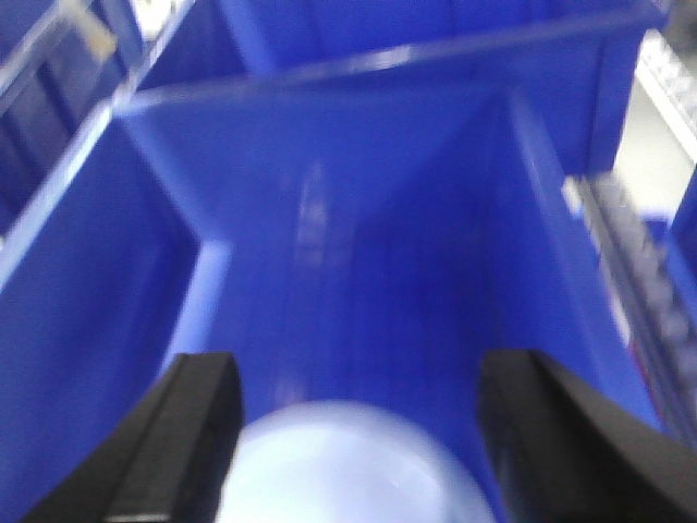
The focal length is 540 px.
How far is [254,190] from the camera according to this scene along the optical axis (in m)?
0.510

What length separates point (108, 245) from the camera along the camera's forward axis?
0.457 metres

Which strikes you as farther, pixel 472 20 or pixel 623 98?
pixel 472 20

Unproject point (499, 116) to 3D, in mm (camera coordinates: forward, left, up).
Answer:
(420, -118, 99)

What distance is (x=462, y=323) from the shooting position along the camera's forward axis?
44.9 centimetres

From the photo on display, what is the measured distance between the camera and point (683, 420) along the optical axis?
15.81 inches

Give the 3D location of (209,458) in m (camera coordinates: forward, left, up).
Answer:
(0.092, 0.023, -0.037)

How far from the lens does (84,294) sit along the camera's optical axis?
1.384 feet

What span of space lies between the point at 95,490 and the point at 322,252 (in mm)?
447

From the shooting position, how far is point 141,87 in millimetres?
503

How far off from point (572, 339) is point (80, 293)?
0.351 meters

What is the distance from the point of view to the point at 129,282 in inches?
18.81

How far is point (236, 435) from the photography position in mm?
115

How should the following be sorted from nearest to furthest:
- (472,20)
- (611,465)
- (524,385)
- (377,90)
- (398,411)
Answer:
(611,465) < (524,385) < (398,411) < (377,90) < (472,20)

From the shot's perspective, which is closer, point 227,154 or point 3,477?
point 3,477

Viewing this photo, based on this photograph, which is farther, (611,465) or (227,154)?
(227,154)

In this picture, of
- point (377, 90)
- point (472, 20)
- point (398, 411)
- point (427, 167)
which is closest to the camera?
point (398, 411)

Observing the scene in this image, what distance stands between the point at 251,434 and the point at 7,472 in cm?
14.8

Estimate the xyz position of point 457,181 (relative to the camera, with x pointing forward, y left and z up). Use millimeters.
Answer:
(483, -99, 55)

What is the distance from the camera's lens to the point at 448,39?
0.721m

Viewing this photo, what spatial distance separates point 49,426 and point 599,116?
50.5cm

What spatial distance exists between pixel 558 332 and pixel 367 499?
156 millimetres

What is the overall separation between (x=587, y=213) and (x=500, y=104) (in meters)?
0.236
